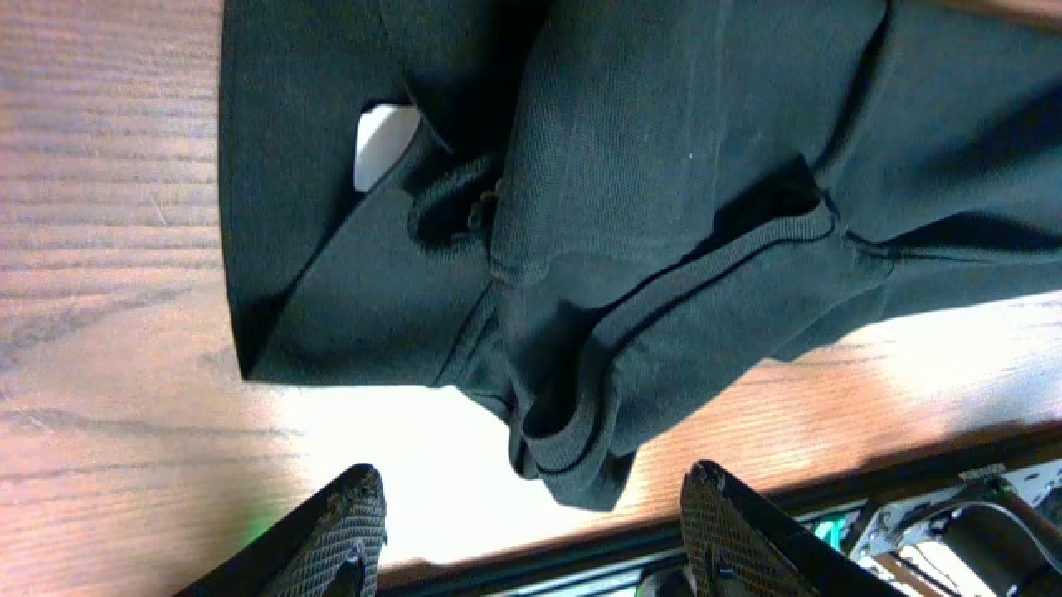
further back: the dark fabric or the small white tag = dark fabric
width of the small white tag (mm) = 15
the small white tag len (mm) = 22
